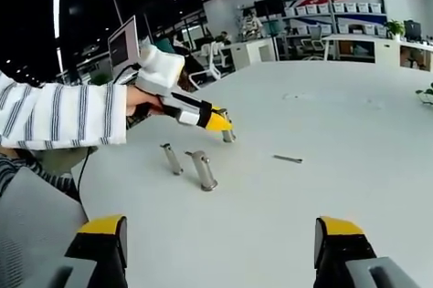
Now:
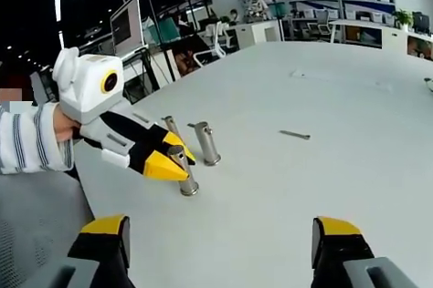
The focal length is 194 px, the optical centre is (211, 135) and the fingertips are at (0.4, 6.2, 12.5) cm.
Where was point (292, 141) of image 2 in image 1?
[285, 165]
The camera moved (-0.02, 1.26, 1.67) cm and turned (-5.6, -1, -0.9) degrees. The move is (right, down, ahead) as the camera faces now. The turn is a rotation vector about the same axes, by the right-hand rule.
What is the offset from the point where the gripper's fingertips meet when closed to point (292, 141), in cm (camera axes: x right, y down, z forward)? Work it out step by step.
Match in image 1: (285, 165)
Lens distortion: small
Corrected for the turn = (285, 165) rotated by (5.6, 1, 0.9) degrees = (288, 147)
Shift in y = 147 − 141 = 6 px, too small to triangulate
Depth ≈ 28.2 cm
Right of the camera ≈ 12.6 cm
Down from the camera ≈ 0.9 cm
From the fingertips = (right, down, depth) − fingertips = (12.6, 0.9, 28.2) − (0.4, 6.2, 12.5) = (12.2, -5.3, 15.7) cm
Between the fingers? no
